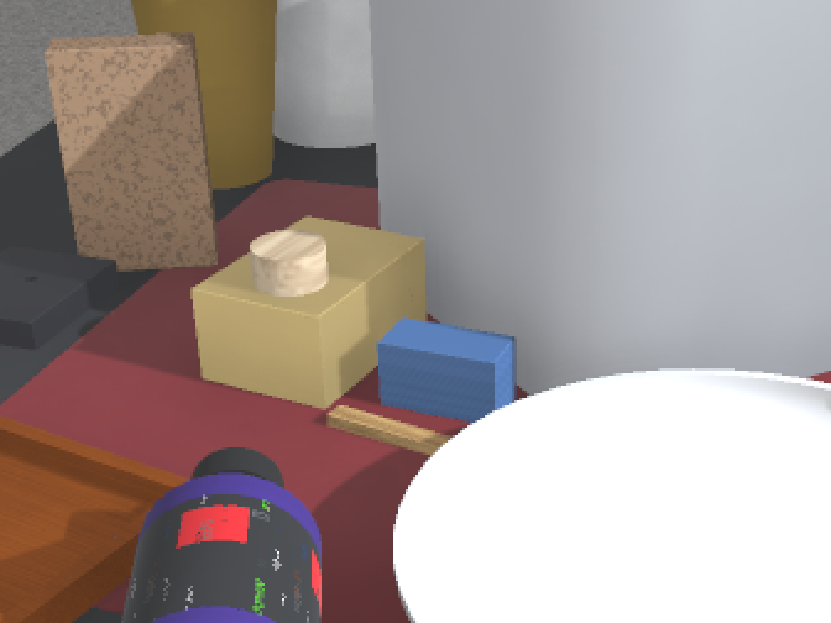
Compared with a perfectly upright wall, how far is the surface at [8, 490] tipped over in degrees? 90
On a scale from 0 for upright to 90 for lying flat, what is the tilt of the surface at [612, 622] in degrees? 90
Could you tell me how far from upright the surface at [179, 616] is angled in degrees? 77
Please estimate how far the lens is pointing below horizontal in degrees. 26
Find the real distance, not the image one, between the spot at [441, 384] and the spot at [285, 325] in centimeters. 6
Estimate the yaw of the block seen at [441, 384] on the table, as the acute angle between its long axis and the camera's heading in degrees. 65
